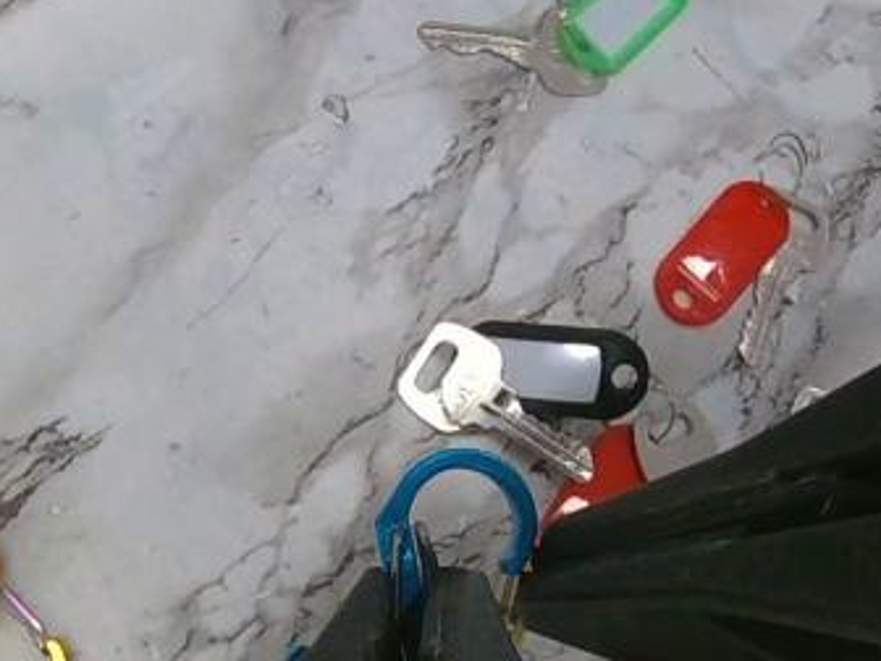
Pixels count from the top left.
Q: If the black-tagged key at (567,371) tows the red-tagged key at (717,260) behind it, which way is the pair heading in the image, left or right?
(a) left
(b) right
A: a
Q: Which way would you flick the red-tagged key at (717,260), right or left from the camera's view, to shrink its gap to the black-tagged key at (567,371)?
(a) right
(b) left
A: b
